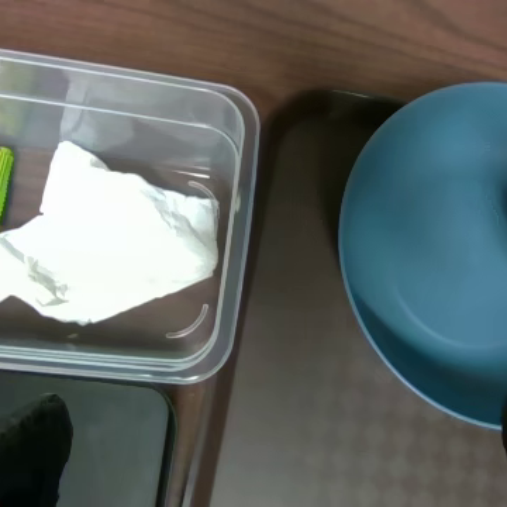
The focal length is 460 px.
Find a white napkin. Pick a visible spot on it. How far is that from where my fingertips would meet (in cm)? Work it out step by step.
Where the fingertips would meet: at (283, 416), depth ≈ 9.5 cm
White napkin: at (113, 248), depth ≈ 26.5 cm
Forward = object depth − fingertip depth = 26.5 − 9.5 = 17.0 cm
Right of the fingertips ≈ -10.0 cm
Down from the fingertips ≈ -3.7 cm
Total distance = √(forward² + right² + down²) = √(17.0² + (-10.0)² + (-3.7)²) = 20.1 cm
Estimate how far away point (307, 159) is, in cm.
30.6
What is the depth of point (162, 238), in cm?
26.7
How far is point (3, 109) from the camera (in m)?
0.249
